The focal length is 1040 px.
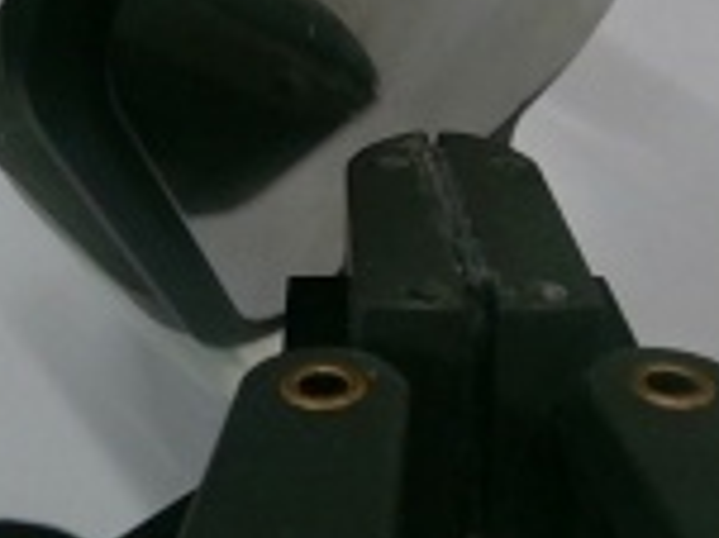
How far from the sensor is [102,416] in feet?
0.737

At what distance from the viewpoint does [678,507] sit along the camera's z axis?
0.062 metres

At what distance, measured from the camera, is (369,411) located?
0.071 meters

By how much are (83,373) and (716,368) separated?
0.178 metres

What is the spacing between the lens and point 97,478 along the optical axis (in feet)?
0.716

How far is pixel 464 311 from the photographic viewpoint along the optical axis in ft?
0.269

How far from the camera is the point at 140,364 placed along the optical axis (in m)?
0.229

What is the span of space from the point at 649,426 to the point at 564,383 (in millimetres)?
12

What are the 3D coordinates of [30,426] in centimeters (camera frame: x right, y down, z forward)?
(-7.1, 3.4, 22.8)

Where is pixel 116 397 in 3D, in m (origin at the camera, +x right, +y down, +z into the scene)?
(-0.052, 0.027, 0.226)

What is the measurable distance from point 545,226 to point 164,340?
0.151m

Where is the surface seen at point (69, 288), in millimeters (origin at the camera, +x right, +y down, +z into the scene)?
(-68, 4, 242)

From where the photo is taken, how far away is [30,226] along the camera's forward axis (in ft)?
0.831

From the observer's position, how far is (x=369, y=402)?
7.2cm

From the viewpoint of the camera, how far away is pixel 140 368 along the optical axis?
228 millimetres
